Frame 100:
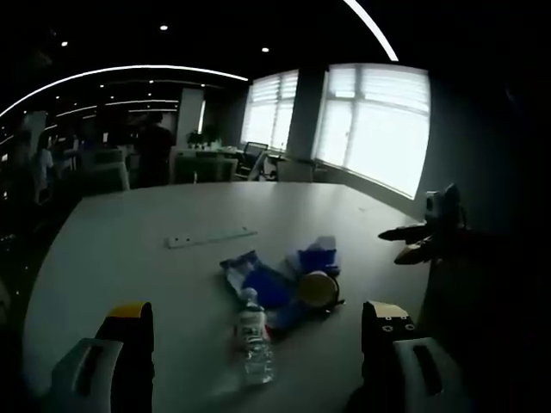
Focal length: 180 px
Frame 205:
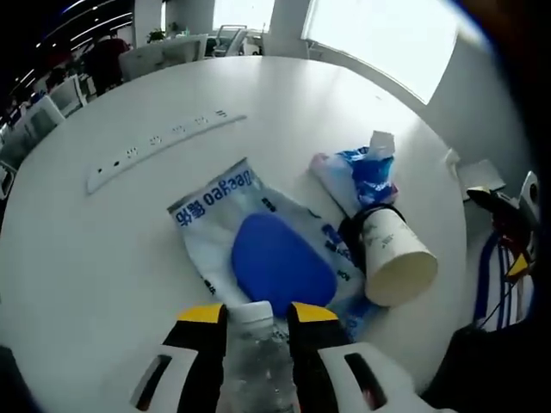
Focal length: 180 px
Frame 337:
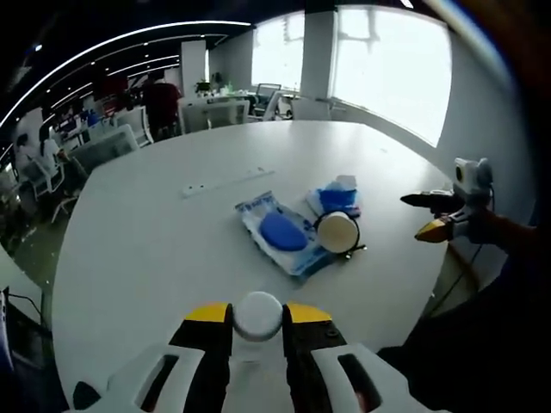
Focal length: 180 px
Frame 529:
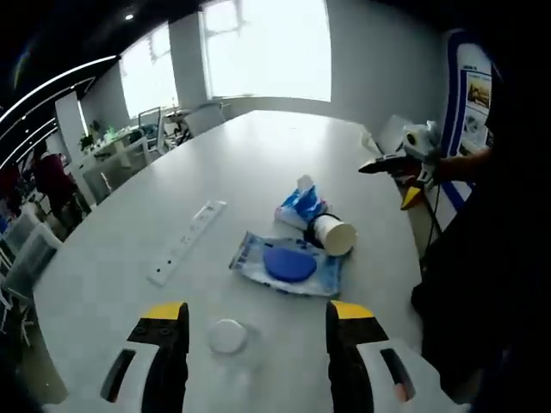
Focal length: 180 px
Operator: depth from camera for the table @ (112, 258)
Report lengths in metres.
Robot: 0.413 meters.
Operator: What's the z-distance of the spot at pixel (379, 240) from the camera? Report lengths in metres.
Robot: 0.412 meters.
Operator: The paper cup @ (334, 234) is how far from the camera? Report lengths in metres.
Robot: 0.345 meters.
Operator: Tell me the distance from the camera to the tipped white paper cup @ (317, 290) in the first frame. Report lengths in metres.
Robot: 0.335 meters.
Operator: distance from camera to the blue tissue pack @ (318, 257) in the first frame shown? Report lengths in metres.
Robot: 0.468 meters.
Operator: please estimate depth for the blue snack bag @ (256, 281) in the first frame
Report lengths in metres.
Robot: 0.398 meters.
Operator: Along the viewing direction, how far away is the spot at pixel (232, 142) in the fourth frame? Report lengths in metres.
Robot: 0.954 meters.
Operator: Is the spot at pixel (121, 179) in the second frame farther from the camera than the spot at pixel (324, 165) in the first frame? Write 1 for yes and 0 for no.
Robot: 0
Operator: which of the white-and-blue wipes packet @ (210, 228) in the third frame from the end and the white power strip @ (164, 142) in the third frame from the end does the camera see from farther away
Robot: The white power strip.
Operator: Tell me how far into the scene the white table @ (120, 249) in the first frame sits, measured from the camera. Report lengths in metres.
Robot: 0.410 meters.
